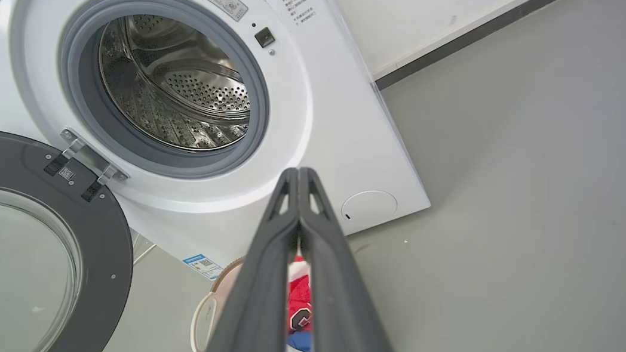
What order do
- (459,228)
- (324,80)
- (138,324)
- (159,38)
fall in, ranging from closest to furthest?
1. (324,80)
2. (459,228)
3. (159,38)
4. (138,324)

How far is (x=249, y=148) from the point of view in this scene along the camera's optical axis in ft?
1.78

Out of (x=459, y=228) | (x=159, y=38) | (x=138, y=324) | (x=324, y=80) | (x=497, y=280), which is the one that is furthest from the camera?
(x=138, y=324)

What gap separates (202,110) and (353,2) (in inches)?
23.05

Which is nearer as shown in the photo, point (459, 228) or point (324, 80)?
point (324, 80)

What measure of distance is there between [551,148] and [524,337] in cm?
37.8

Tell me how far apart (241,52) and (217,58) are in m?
0.43

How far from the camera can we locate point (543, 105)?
0.69 m

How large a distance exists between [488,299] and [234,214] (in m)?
0.49

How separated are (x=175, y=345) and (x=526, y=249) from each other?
85.1cm

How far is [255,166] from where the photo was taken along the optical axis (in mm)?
572

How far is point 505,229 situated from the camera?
1.841 feet

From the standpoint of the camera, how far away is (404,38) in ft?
3.23

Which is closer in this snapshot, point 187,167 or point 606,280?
point 606,280

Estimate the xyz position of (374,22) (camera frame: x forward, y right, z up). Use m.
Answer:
(0.950, 0.200, 0.502)

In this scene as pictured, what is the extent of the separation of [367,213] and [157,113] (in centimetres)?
65.1

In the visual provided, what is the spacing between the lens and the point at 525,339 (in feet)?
1.46

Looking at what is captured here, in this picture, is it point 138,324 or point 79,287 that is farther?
point 138,324

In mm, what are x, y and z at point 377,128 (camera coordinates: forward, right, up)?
(498, 107, 80)

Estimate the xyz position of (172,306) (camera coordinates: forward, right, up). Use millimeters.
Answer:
(905, -434, -405)

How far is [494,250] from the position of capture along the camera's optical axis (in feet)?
1.80

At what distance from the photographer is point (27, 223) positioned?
43.5cm

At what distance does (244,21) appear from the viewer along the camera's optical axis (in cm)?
39.7
